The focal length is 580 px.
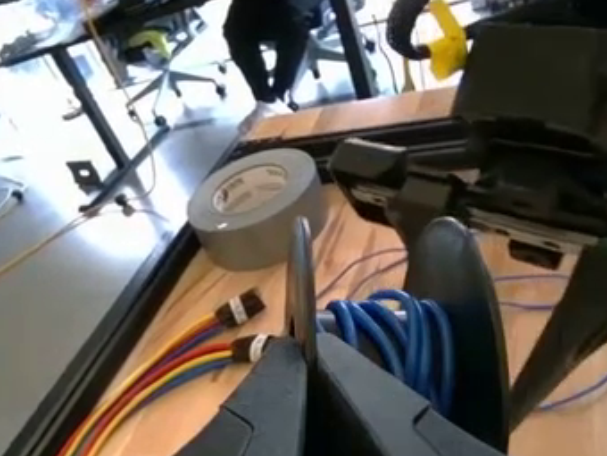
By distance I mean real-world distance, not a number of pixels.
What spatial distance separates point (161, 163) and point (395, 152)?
292.8 centimetres

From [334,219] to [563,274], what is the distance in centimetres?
21.8

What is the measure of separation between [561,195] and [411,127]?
15.62 inches

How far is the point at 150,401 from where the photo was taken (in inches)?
17.71

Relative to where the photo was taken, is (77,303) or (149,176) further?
(149,176)

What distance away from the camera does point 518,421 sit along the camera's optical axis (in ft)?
0.736

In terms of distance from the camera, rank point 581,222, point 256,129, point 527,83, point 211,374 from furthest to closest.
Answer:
1. point 256,129
2. point 211,374
3. point 581,222
4. point 527,83

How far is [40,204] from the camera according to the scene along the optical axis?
3120mm

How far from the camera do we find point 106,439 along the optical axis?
0.430 m

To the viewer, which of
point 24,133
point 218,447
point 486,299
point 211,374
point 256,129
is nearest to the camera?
point 218,447

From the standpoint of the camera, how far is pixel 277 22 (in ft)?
9.002

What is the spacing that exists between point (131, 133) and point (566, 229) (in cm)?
344.7

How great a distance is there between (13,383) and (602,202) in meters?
2.025

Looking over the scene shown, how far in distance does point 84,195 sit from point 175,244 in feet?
8.732

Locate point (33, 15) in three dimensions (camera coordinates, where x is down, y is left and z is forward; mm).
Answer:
(-998, 1272, 2657)

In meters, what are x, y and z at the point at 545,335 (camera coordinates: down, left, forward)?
(0.041, -0.090, 0.225)

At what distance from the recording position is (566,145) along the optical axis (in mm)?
232

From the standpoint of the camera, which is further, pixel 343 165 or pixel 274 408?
pixel 343 165

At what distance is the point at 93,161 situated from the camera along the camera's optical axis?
326.0 cm

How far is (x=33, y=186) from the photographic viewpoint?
3.393m

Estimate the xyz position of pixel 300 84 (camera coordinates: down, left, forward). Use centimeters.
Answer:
(-72.4, 2.4, 302.8)

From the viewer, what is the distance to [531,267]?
0.444 m

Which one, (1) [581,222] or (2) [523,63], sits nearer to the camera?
(2) [523,63]
